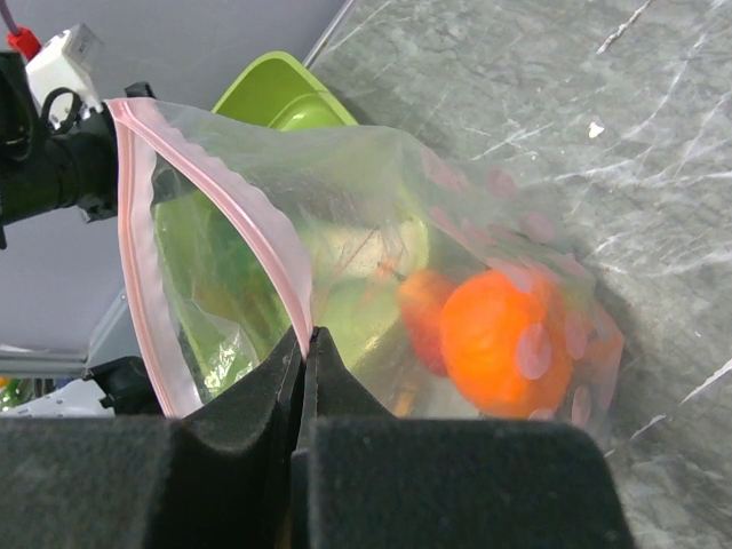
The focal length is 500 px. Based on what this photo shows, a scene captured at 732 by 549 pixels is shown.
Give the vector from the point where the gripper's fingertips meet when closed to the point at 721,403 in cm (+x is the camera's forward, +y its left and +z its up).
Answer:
(18.0, -24.1, -6.3)

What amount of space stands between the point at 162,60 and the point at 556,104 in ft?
1.42

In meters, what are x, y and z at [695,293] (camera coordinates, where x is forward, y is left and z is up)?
(0.346, -0.219, -0.013)

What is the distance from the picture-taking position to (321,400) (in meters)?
0.09

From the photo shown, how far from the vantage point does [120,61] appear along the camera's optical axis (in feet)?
1.76

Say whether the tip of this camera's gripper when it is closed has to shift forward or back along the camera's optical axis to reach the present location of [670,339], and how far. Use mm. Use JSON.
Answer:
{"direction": "forward", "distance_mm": 201}

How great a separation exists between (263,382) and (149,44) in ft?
1.88

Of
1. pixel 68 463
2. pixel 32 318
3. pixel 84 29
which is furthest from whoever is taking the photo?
pixel 32 318

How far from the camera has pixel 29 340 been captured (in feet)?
2.43

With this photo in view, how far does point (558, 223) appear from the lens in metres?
0.40

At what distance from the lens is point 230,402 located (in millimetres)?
85

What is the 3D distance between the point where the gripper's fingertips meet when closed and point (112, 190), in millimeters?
350

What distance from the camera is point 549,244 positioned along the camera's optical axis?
0.41 meters

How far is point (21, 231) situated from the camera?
2.024 ft

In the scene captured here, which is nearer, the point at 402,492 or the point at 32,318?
the point at 402,492

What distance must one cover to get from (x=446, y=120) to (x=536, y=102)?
3.30 inches

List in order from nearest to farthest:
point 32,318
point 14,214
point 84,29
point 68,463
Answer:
1. point 68,463
2. point 14,214
3. point 84,29
4. point 32,318

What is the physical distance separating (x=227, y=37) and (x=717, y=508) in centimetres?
63.4

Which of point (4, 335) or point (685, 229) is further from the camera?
point (4, 335)

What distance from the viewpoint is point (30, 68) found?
1.250 ft

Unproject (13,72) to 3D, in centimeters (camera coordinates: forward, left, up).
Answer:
(30.9, 23.5, 13.5)

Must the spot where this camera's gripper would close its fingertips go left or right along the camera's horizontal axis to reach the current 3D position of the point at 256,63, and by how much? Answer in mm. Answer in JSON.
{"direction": "left", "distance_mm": 103}

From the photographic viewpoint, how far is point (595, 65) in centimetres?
40.9

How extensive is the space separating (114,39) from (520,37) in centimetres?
42.0

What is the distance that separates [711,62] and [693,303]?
6.73 inches

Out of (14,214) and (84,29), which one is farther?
(84,29)

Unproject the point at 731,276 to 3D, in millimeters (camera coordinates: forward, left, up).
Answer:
(337, -235, -1)
